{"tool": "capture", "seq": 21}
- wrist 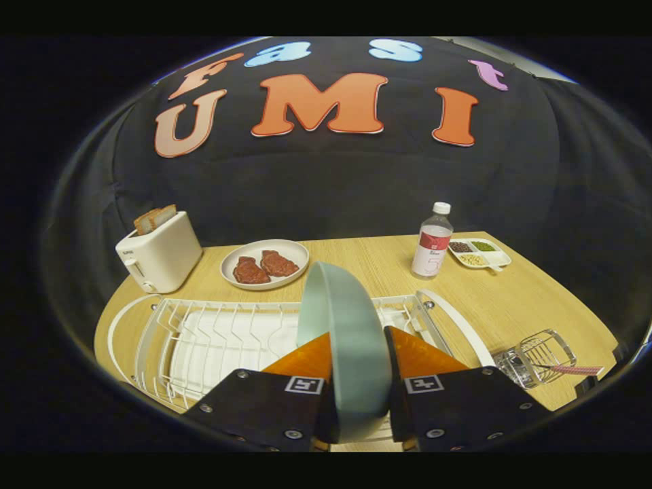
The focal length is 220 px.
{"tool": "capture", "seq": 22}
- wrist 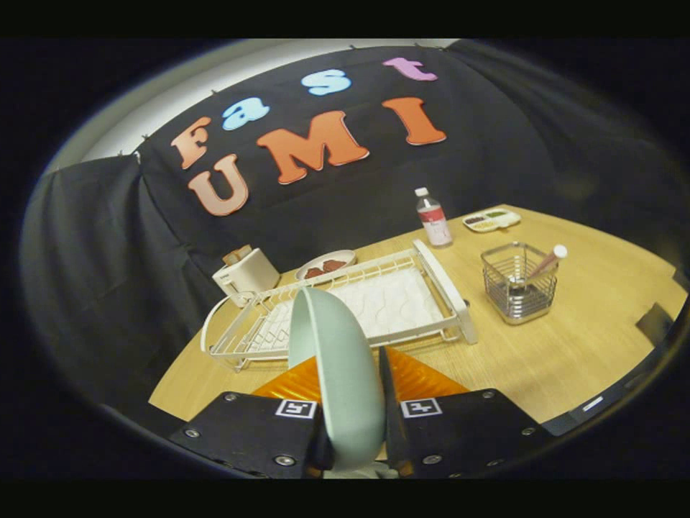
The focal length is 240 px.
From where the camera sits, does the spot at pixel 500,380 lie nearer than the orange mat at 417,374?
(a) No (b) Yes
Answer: a
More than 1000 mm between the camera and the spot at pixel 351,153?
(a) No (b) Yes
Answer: a
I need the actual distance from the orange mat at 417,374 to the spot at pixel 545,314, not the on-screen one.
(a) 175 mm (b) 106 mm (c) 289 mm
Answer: c
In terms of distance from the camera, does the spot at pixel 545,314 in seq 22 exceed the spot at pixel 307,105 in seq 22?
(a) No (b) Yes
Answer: a
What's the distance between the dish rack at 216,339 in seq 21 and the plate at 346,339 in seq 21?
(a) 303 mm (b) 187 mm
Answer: a
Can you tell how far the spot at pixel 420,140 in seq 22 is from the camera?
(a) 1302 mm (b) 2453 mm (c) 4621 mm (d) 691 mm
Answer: d
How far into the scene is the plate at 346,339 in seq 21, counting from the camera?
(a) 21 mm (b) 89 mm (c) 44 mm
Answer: b
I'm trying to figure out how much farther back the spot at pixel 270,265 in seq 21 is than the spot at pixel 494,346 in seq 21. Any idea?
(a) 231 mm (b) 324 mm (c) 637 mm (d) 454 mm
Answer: a
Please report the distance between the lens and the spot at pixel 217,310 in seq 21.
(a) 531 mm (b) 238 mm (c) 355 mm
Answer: c
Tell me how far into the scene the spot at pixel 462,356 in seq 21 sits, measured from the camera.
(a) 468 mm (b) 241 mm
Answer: b
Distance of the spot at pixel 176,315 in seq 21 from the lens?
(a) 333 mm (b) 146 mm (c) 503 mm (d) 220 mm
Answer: a
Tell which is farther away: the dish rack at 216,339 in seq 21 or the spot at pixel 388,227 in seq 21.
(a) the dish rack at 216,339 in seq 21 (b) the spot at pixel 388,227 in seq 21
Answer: b
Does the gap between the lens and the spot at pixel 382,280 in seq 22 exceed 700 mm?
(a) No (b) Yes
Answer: a
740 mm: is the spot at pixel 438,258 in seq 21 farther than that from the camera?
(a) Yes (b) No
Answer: b
